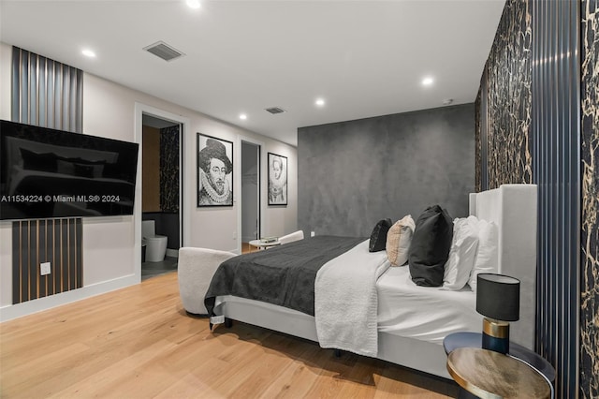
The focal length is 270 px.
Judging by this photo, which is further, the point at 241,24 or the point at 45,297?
the point at 45,297

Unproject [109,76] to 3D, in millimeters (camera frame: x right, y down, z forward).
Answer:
(-2421, -1564, 3449)

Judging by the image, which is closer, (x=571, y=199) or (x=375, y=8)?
(x=571, y=199)

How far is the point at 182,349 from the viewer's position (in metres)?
2.19

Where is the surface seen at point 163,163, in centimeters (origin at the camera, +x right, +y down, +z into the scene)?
(-279, -74, 557)

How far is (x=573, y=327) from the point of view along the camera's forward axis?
3.41ft

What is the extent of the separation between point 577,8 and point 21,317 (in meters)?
4.69

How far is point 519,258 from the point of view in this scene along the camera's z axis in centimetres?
142

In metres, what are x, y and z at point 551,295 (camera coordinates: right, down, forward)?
(1.13, 0.43, 1.22)

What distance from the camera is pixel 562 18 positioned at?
1.14 m

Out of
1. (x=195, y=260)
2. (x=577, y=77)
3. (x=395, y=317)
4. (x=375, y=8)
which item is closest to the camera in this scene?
(x=577, y=77)

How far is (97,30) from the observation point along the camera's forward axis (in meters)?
2.53

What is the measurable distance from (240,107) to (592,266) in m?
4.57

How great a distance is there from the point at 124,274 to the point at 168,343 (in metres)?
1.95

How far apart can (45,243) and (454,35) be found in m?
4.75

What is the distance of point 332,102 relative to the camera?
438 centimetres

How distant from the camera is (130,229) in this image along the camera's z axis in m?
3.78

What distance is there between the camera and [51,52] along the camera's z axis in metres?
2.91

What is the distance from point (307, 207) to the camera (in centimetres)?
575

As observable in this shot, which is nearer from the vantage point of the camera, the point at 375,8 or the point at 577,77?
the point at 577,77

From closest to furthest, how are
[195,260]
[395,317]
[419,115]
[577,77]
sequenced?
[577,77] < [395,317] < [195,260] < [419,115]

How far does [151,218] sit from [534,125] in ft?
20.1

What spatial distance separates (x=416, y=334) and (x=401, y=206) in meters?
3.40
